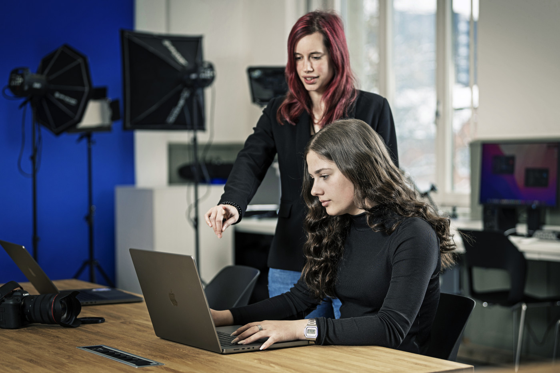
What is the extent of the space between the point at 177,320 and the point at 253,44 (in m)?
4.20

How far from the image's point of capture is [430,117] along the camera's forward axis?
4535 millimetres

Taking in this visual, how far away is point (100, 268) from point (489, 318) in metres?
2.66

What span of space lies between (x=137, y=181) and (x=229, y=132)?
91cm

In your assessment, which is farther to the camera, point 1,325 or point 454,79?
point 454,79

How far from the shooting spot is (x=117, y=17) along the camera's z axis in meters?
4.88

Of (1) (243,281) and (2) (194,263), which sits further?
(1) (243,281)

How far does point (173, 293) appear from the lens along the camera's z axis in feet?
4.35

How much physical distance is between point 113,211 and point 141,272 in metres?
3.65

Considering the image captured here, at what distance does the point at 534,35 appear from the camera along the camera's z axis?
3629 mm

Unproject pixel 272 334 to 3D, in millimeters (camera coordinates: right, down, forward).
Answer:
(-16, 325, 1324)

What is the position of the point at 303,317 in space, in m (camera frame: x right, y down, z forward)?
(0.07, 0.37, 1.71)

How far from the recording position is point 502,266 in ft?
10.5

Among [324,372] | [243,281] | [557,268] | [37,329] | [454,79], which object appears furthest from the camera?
[454,79]

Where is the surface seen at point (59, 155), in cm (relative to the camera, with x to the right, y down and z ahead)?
(-168, -24, 459)

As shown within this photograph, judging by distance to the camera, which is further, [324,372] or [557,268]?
[557,268]

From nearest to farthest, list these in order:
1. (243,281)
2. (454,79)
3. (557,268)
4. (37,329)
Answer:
(37,329) → (243,281) → (557,268) → (454,79)

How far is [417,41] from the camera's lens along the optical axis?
15.2ft

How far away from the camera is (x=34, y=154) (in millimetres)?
4004

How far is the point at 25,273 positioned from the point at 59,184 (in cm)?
269

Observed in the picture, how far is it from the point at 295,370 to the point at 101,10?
4300 millimetres

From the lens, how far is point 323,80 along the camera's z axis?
1.92m

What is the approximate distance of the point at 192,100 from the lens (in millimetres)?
4152
